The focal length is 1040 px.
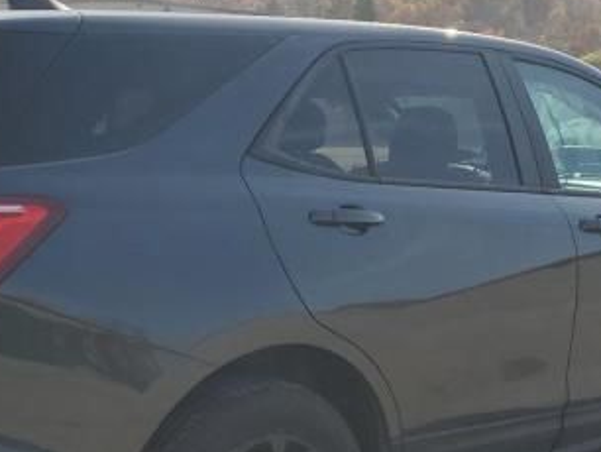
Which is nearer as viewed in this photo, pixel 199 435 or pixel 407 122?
pixel 199 435

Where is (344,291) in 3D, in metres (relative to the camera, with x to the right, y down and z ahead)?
(0.12, 0.19, 2.91)

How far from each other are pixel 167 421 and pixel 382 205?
3.04 ft

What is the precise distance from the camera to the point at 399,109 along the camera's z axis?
11.0 feet

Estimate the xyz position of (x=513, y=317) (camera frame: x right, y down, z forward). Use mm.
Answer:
(695, 298, 3386)

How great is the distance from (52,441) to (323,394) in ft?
2.99

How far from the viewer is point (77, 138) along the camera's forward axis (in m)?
2.62

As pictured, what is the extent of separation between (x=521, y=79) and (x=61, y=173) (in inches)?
73.6

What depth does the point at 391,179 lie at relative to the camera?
3.19m

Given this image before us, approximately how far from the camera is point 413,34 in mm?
3516

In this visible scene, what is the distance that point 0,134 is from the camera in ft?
8.33

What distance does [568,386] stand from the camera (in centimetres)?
363

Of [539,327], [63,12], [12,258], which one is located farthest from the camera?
[539,327]

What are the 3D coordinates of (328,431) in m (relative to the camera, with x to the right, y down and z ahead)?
(0.08, 0.58, 2.93)

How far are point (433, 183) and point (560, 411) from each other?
99 cm

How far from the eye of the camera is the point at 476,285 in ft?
10.7

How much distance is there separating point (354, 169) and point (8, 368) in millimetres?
1226

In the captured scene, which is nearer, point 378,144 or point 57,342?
point 57,342

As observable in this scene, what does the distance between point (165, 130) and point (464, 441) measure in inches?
55.8

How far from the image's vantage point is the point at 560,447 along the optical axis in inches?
146

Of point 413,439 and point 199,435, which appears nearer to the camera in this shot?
point 199,435

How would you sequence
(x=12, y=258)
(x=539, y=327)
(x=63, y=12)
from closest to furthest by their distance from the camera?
(x=12, y=258) < (x=63, y=12) < (x=539, y=327)

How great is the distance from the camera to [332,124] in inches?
123
